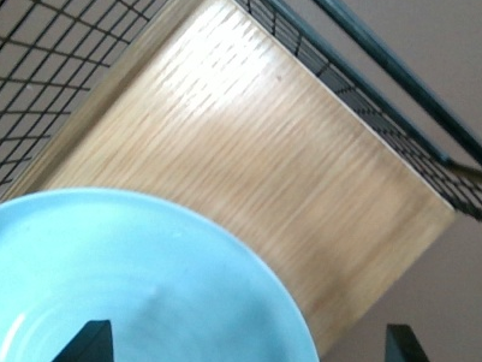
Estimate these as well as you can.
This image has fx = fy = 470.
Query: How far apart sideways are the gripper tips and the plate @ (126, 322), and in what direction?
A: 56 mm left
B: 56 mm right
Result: A
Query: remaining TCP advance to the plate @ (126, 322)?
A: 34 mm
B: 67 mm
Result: A
